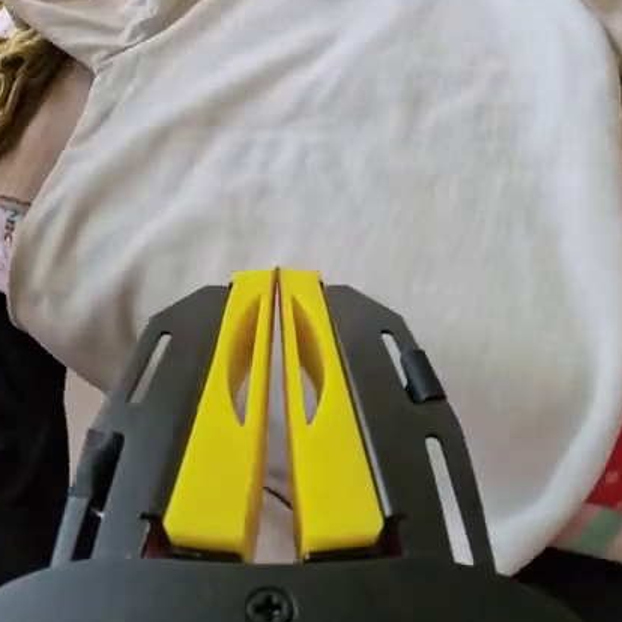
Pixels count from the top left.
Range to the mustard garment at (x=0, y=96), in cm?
45.1 cm.
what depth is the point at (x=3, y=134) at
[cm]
46.8 cm.
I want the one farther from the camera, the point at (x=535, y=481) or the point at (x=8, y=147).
The point at (x=8, y=147).
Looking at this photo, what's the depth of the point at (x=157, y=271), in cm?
30.9 cm.
